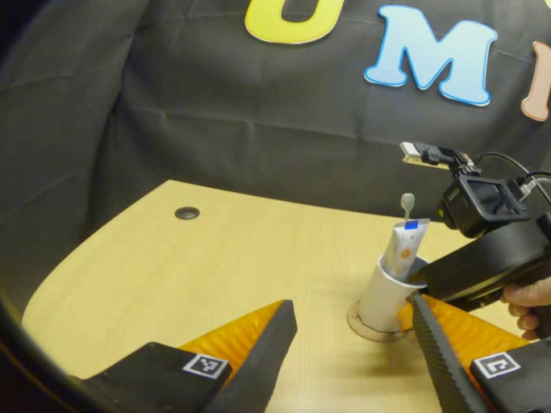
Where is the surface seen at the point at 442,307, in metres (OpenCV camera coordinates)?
(0.086, 0.067, 0.111)

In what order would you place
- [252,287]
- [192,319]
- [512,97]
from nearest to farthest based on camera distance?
[192,319] < [252,287] < [512,97]

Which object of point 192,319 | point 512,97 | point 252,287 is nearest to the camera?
point 192,319

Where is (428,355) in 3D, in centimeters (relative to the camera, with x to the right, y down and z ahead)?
(6.2, 8.1, 8.4)

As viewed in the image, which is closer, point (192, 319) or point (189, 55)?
point (192, 319)

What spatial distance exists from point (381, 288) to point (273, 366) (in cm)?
20.2

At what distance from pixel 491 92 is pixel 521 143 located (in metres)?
0.237

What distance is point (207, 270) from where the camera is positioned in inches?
16.32

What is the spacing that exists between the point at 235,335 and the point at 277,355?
0.024 metres

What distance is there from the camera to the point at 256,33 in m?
0.633

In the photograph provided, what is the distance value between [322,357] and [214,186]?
26.56 inches

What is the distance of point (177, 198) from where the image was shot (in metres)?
0.635

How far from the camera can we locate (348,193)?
785 mm

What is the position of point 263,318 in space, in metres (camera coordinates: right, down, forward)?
(-0.011, 0.067, 0.128)

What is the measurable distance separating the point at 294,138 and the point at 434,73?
19.43 inches

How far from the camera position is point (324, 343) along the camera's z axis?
29.3 centimetres

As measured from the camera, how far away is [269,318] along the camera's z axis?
0.420 feet

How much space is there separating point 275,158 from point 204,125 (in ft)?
0.858

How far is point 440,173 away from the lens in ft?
2.281

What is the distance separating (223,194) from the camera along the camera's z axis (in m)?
0.690

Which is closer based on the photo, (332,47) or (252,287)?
(252,287)

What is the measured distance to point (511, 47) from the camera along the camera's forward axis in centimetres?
42.0

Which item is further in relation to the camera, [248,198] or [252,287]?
[248,198]
